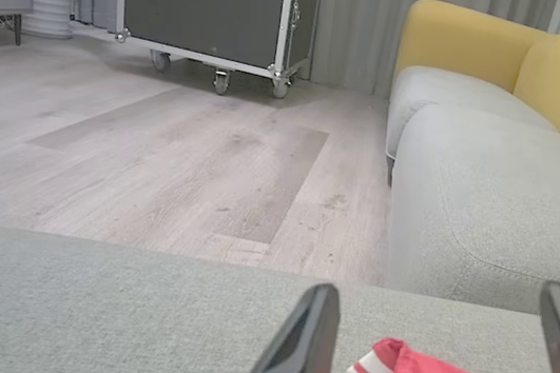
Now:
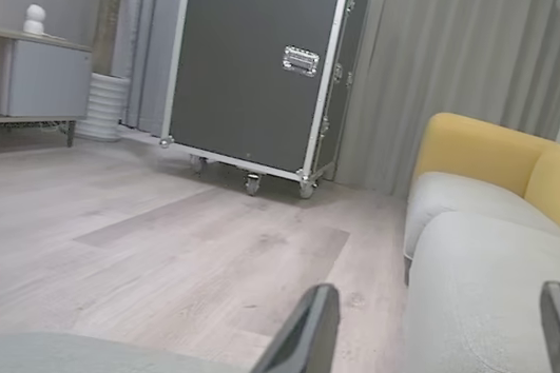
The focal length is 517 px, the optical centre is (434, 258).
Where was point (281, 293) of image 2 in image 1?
[256, 195]
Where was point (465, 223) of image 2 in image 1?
[450, 115]
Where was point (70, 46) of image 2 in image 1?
out of view
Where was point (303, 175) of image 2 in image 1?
[275, 71]
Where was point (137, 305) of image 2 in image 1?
[100, 209]
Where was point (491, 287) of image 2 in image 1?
[479, 177]
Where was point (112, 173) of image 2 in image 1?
[66, 72]
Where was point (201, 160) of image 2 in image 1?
[164, 57]
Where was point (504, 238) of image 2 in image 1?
[492, 130]
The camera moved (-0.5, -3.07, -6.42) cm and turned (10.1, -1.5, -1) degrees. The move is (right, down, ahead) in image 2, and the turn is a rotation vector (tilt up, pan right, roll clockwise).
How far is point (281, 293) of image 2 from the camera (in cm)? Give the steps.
Match in image 1: (256, 195)
Lens distortion: small
Corrected for the turn = (256, 195) rotated by (-10.1, 1.5, 1) degrees = (272, 284)
Parallax in x = 272 - 281 = -9 px, too small to triangulate
Estimated depth ~ 151.0 cm
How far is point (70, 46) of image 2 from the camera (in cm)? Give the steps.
Match in image 1: out of view, so can't triangulate
Estimated depth ~ 227.5 cm
